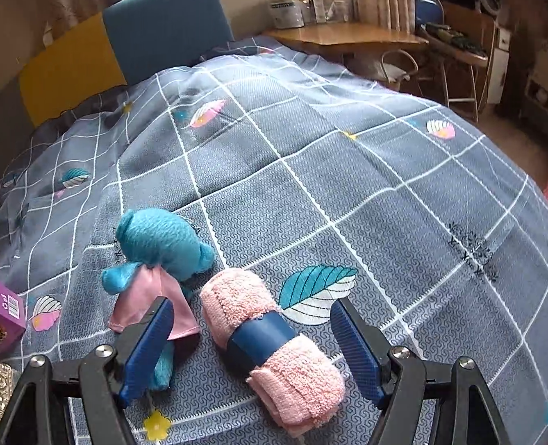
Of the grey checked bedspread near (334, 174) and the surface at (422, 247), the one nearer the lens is the surface at (422, 247).
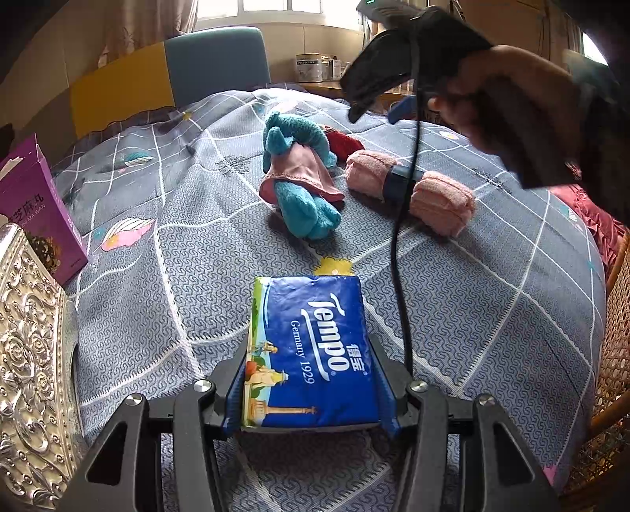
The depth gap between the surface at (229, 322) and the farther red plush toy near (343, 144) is 135 mm.
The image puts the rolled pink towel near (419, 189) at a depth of 178 mm.
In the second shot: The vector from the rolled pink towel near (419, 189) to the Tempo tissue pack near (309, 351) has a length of 161 mm.
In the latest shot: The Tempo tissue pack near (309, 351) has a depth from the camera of 91 mm.
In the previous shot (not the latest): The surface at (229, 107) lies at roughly 354 mm from the camera.
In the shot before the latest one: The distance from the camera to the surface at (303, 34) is 722 mm.
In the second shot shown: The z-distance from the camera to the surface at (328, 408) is 77 mm.
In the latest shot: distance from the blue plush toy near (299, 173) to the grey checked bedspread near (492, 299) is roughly 176 mm
